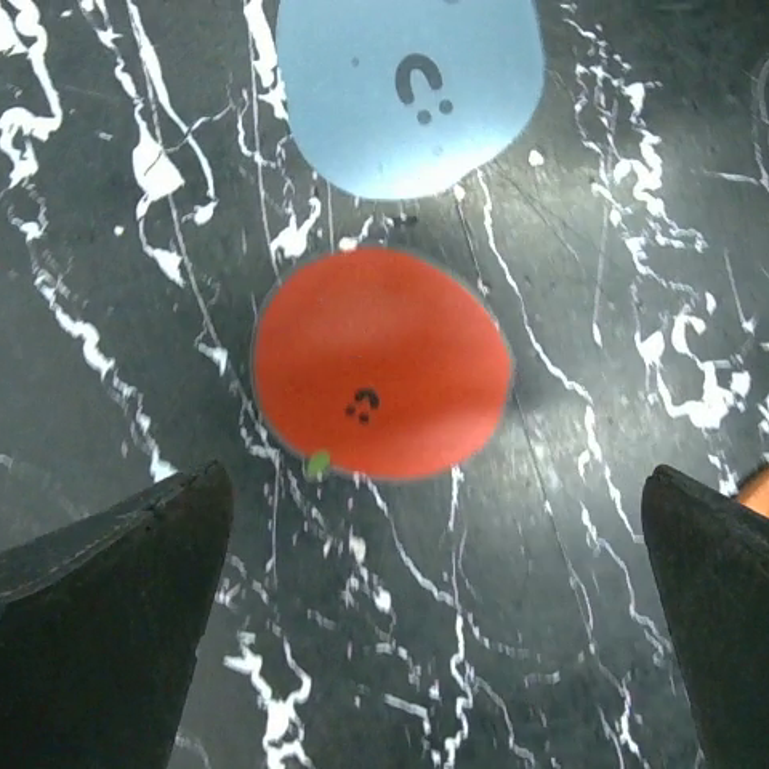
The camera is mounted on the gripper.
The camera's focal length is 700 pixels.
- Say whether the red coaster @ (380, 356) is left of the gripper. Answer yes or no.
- yes
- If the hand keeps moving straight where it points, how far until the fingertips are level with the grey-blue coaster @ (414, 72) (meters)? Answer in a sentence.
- Measured along the approach axis, the fingertips are short of the grey-blue coaster @ (414, 72) by 0.13m.
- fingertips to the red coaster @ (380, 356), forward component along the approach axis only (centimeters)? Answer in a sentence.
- Depth-wise, along the approach, the red coaster @ (380, 356) lies in front of the fingers by 8cm.
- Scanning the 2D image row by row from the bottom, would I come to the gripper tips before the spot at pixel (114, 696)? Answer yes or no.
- No.
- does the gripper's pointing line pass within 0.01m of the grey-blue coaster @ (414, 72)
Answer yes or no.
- no
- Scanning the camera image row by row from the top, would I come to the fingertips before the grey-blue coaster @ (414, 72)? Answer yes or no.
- No.
